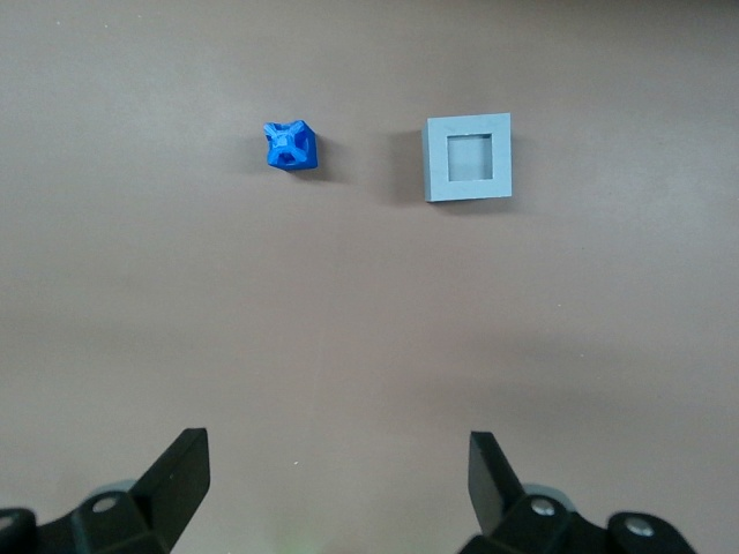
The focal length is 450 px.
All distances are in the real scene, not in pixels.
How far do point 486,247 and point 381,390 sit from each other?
0.793 ft

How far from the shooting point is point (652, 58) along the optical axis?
543mm

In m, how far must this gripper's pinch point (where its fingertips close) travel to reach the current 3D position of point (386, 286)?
0.440

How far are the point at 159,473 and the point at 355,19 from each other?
1.837 feet

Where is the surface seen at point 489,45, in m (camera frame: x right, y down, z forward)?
(0.140, -0.285, 0.542)

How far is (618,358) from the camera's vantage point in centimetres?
60.6

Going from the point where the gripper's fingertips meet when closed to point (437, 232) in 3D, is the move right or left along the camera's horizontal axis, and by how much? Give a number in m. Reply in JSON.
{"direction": "right", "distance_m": 0.091}

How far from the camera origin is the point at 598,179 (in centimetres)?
56.8

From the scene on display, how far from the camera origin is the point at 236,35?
54.1 centimetres

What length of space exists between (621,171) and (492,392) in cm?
33.8

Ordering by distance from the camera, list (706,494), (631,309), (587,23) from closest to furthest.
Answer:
(587,23)
(631,309)
(706,494)

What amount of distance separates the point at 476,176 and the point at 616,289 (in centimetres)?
26.0

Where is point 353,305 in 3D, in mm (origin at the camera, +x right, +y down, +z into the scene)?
(-28, 37, 597)

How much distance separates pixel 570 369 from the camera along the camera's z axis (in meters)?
0.609

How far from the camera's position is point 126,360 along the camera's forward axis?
2.006 ft

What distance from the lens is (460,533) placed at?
0.654 meters

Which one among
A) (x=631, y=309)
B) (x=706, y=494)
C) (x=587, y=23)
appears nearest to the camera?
(x=587, y=23)

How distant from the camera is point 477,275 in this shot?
590 mm

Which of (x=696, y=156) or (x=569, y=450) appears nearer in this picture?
(x=696, y=156)

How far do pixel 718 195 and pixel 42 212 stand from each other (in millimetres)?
882

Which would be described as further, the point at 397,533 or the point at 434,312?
the point at 397,533

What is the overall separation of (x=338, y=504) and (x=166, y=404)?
11.27 inches

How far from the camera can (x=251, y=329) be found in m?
0.603

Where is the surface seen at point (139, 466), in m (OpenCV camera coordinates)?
(-0.341, 0.274, 0.638)

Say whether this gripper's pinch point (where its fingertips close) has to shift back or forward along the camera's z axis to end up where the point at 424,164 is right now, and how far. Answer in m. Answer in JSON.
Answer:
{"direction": "forward", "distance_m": 0.398}

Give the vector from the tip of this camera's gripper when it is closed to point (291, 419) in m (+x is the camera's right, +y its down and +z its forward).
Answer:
(-0.107, 0.146, 0.470)

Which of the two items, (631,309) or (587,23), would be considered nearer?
(587,23)
